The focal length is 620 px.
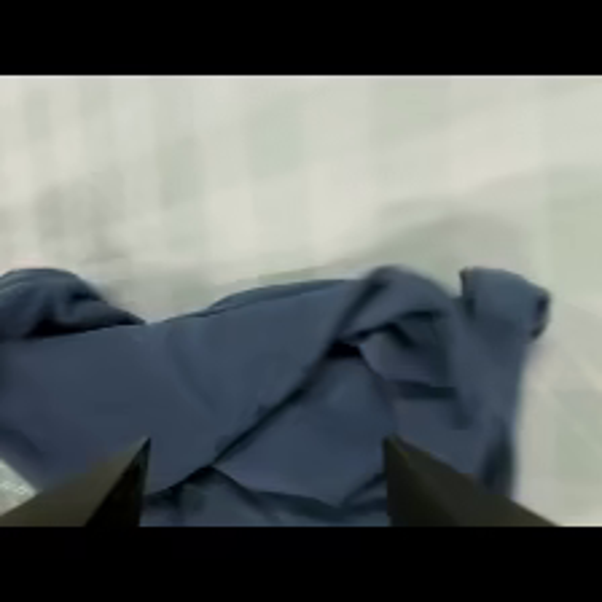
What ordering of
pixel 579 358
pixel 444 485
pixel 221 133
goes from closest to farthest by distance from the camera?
pixel 444 485 < pixel 579 358 < pixel 221 133

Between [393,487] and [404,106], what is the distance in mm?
188

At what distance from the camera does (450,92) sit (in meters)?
0.274

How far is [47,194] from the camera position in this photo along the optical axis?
1.640 feet

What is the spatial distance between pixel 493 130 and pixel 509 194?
2.9cm

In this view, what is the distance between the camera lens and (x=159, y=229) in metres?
0.414

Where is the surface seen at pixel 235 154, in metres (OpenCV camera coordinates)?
(-0.015, -0.105, 0.360)

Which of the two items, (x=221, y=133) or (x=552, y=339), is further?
(x=221, y=133)

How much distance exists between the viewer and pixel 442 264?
0.951ft

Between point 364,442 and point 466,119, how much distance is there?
0.157 meters

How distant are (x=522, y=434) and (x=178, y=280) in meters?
0.231

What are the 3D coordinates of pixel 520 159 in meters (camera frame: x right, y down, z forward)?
(0.109, -0.074, 0.261)

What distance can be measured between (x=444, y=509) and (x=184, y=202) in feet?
0.961

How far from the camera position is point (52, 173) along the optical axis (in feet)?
1.613

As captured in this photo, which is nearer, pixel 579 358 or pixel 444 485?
pixel 444 485

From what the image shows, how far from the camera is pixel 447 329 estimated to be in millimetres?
275

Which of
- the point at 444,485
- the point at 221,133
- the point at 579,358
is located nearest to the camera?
the point at 444,485

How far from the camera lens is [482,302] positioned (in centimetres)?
26.8

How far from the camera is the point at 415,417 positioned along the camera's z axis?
291 mm

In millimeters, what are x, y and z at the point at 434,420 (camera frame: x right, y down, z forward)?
(80, 40, 287)

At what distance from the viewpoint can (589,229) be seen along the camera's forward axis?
24.8cm

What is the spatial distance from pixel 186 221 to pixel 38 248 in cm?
18.4
